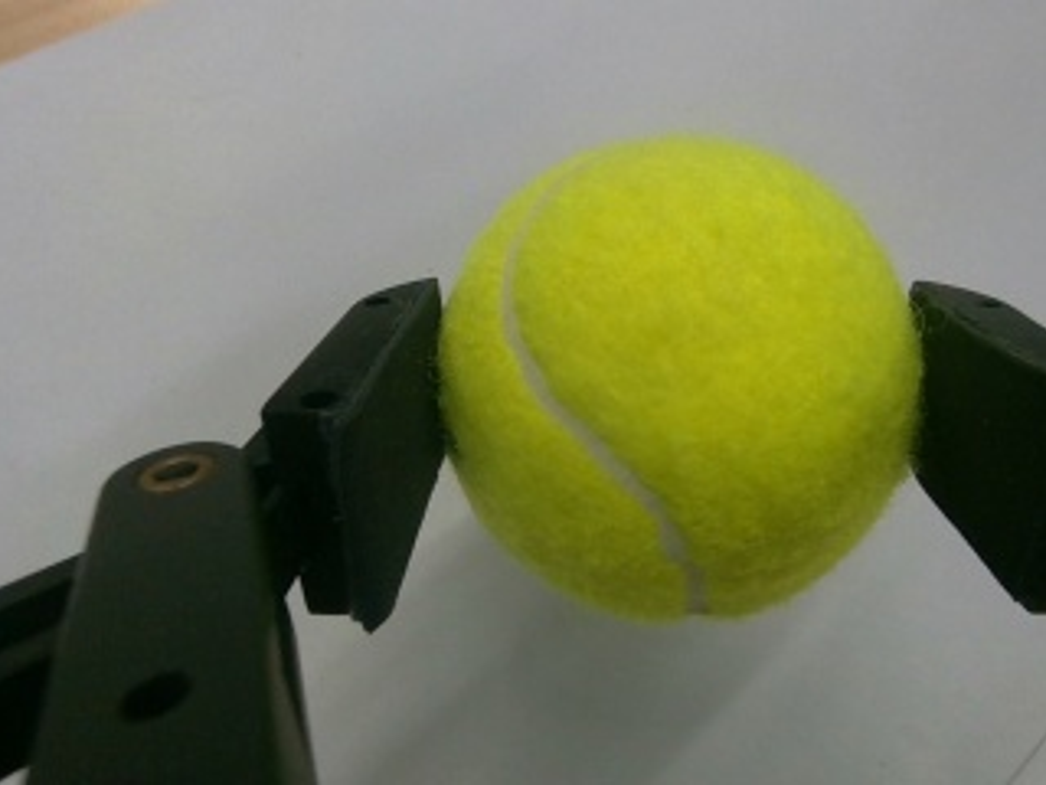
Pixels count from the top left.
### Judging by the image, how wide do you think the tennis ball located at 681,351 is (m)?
About 0.066 m

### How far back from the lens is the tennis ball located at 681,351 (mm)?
About 84 mm

